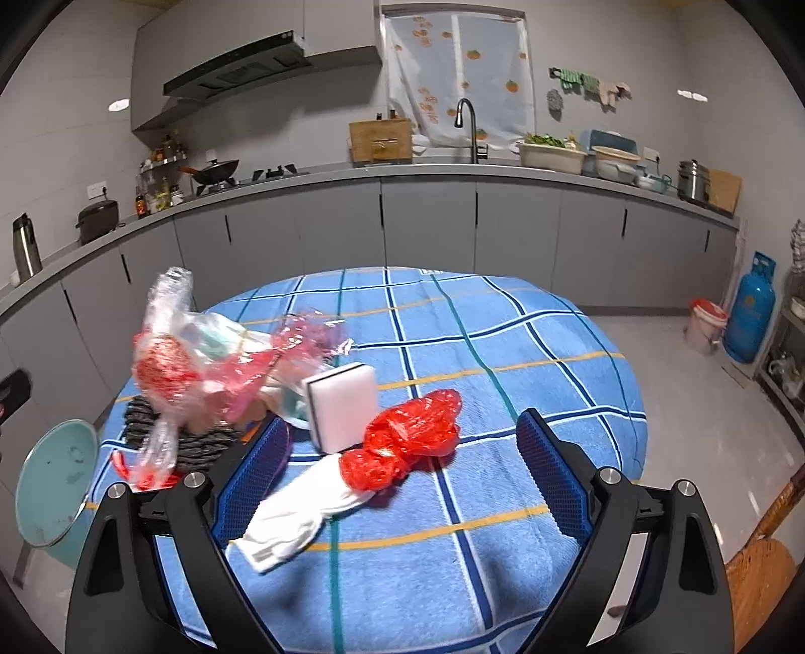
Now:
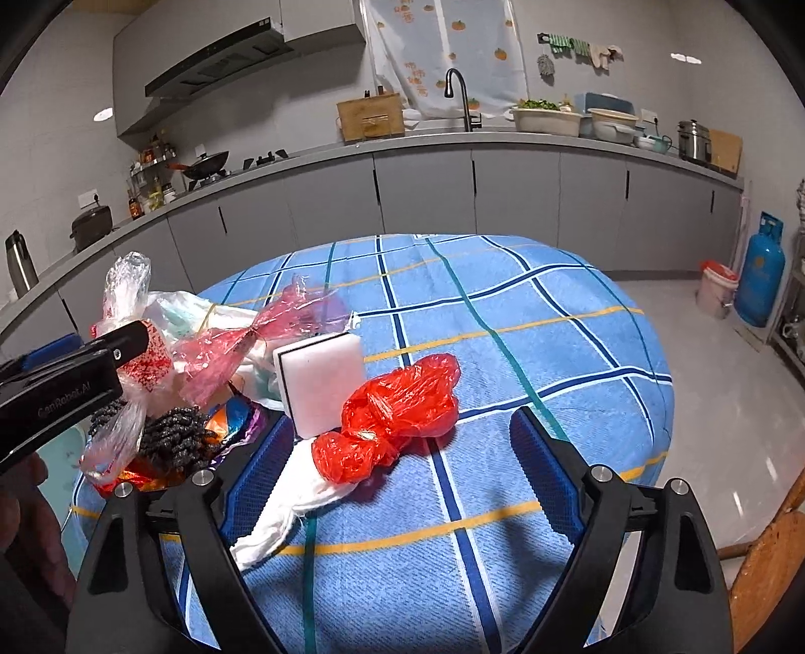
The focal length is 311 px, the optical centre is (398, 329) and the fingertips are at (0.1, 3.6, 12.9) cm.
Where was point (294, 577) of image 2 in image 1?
[321, 569]
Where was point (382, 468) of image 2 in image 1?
[395, 480]
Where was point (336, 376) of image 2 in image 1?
[356, 402]
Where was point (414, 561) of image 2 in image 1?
[423, 554]
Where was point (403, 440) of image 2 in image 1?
[414, 458]
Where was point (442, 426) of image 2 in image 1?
[447, 448]
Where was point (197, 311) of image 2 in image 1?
[231, 334]
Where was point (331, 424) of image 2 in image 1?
[351, 442]
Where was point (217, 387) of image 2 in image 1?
[249, 405]
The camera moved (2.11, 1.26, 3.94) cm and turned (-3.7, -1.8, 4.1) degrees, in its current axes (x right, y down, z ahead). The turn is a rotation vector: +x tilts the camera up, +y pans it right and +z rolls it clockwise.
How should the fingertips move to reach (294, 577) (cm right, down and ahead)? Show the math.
Same point in image 1: (321, 569)
Lens distortion: too large to triangulate
Depth by eye: about 11.4 cm
Right of the camera: about -5.3 cm
Down from the camera: about 12.6 cm
From the fingertips = (right, down, depth) - fingertips = (-5.3, 12.6, 11.4) - (0.1, 3.6, 12.9) = (-5.4, 9.0, -1.5) cm
Between the fingers? no
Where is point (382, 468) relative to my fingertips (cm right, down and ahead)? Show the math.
Same point in image 1: (395, 480)
Lens distortion: small
Corrected for the turn = (395, 480) rotated by (3.7, 1.8, -4.1) degrees = (415, 456)
Shift in x = 415 - 382 = 33 px
Pixels from centre = 415 - 398 = 17 px
Depth = (focal length * move right - pixels from centre * move ahead) / shift = (311 * 2.11 - 17 * 3.94) / 33 = (656.21 - 66.98) / 33 = 589.23 / 33 = 17.9 cm
Right of the camera: about -1.0 cm
Down from the camera: about 8.5 cm
From the fingertips = (right, down, depth) - fingertips = (-1.0, 8.5, 17.9) - (0.1, 3.6, 12.9) = (-1.1, 4.9, 5.0) cm
Between the fingers? no
